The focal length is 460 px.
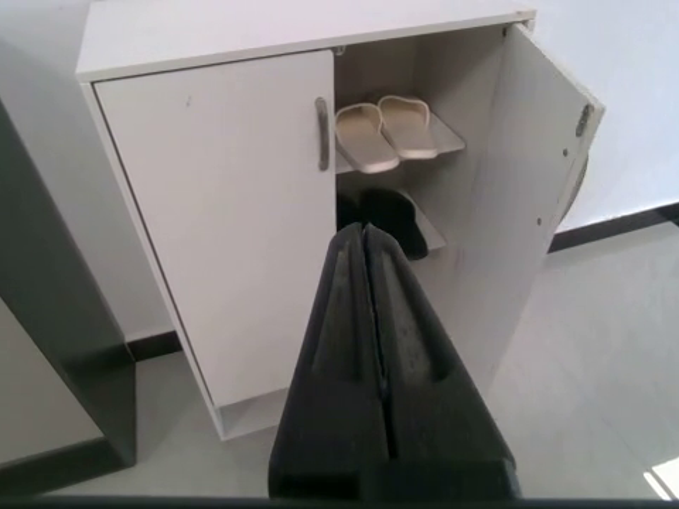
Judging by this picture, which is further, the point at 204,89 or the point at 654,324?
the point at 654,324

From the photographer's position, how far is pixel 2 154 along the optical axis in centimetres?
64.3

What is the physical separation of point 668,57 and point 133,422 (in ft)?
4.853

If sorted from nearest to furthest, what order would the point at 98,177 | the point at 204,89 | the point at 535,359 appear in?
the point at 204,89, the point at 98,177, the point at 535,359

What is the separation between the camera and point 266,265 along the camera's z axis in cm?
67.2

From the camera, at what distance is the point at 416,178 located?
931 millimetres

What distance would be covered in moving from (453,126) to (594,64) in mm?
532

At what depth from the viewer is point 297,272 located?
0.699 meters

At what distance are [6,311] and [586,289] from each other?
1.300m

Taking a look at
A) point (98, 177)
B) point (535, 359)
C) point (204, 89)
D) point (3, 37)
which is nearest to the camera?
point (204, 89)

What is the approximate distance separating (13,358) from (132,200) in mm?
323

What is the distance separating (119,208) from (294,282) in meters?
0.387

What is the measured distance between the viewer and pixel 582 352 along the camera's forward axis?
1136mm

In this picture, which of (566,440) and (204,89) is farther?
(566,440)

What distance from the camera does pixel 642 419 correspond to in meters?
1.028

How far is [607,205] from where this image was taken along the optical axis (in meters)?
1.433

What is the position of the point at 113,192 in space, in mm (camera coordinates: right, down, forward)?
(-409, -111, 822)

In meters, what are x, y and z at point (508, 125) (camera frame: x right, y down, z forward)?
(0.233, -0.179, 0.646)

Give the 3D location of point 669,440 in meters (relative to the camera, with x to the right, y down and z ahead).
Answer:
(0.710, 0.401, 1.000)

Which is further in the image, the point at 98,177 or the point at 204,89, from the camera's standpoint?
the point at 98,177

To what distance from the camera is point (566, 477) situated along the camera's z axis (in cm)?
93.3

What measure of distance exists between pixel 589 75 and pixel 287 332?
0.892m

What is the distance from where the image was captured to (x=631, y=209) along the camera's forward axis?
146.8 cm
